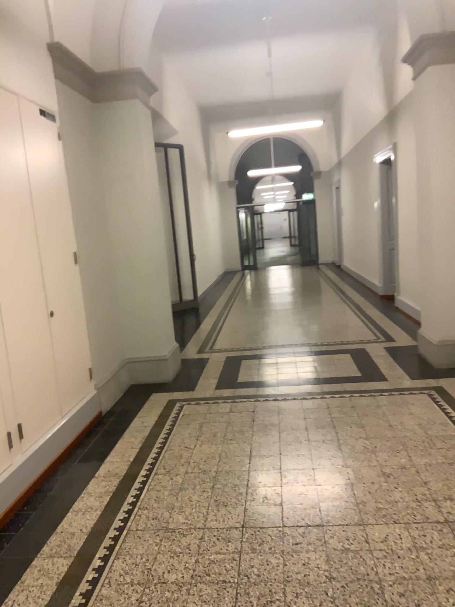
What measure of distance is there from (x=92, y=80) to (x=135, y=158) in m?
0.78

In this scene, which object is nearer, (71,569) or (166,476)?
(71,569)

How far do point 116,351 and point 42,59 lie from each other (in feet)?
8.57

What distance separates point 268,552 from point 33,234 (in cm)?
238

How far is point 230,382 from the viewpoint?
493cm

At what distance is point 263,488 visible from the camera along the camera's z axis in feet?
9.59

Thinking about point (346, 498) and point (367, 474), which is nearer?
point (346, 498)

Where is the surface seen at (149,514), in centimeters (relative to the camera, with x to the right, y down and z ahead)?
(-42, 117, 274)

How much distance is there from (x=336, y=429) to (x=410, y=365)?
62.8 inches

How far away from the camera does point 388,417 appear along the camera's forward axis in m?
3.80

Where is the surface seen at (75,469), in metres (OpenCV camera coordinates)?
(-0.99, 1.13, 3.33)

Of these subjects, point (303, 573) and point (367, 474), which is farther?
point (367, 474)

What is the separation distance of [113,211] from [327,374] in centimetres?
258

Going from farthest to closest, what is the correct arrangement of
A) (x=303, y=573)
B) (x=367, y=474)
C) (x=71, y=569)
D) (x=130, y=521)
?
(x=367, y=474), (x=130, y=521), (x=71, y=569), (x=303, y=573)

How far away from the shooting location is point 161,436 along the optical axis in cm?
377

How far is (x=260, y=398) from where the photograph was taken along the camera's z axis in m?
4.45

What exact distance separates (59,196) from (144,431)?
6.20 ft

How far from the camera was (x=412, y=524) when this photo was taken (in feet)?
8.18

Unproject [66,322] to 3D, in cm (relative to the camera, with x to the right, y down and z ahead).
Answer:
(-120, 19, 380)

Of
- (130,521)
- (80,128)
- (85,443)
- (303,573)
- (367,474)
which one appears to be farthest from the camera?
(80,128)

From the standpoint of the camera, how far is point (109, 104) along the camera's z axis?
4.72 meters

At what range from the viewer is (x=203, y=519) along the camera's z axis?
2.66m

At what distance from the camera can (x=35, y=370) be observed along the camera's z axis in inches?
129
